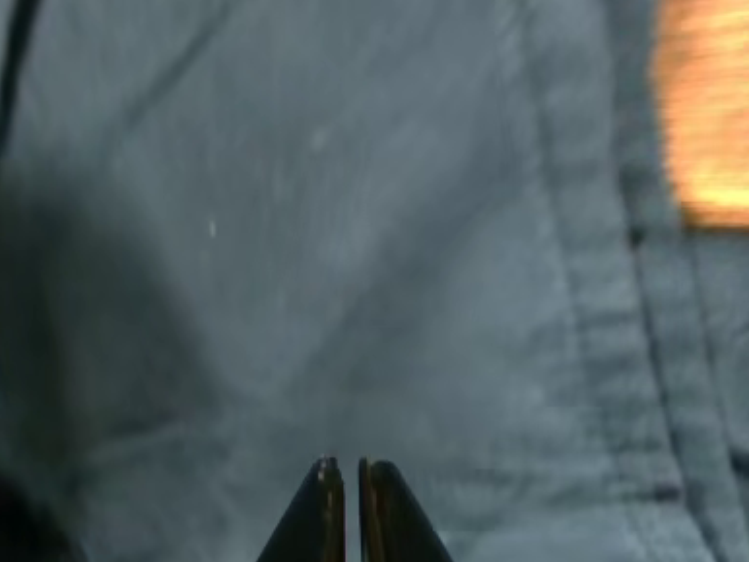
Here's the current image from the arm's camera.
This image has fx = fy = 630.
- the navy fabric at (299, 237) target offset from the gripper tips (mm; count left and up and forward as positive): [15, 17, 57]
